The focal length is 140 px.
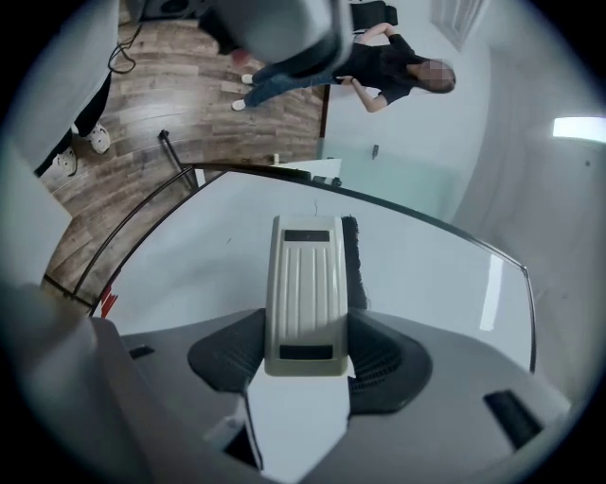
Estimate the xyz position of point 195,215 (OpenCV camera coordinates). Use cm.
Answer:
(-26.2, -6.2, 28.8)

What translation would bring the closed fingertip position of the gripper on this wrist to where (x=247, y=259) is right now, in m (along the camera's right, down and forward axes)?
(-0.077, -0.026, 0.090)

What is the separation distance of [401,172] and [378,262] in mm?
2199

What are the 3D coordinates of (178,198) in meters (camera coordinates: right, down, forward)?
(-0.949, -0.313, 0.837)

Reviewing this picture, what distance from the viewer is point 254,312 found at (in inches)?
3.34

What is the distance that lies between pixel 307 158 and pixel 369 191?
3.606 ft

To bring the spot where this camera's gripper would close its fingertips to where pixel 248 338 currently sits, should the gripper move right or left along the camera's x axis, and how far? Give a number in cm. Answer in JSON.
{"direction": "left", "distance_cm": 2.5}

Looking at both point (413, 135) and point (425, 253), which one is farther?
point (413, 135)

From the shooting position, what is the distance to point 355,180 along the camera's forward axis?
81.88 inches

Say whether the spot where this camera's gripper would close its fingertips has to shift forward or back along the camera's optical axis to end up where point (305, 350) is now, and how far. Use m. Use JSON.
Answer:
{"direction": "back", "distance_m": 0.029}

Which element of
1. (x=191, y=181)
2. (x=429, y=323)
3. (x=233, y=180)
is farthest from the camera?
(x=191, y=181)

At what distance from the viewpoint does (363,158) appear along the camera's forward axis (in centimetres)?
186.9

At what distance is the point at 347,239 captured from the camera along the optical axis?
0.113 m

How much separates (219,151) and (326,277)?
1453mm

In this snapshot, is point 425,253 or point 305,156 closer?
point 425,253

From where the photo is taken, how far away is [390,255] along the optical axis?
0.180 metres

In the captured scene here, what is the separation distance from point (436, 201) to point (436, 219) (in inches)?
86.42

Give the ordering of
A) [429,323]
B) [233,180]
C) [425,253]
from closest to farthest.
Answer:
[429,323] → [425,253] → [233,180]

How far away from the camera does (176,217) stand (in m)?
0.295

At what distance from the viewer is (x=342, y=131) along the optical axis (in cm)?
183.3

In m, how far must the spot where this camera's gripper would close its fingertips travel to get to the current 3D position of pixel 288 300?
0.024

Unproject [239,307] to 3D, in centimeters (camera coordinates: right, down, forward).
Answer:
(-8.0, 8.1, 15.4)

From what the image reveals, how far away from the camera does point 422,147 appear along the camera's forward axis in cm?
138.1

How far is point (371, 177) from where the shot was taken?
193.5 cm

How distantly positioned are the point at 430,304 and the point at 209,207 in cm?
44.2

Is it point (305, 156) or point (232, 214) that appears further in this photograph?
point (305, 156)

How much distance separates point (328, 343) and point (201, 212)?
36.2 centimetres
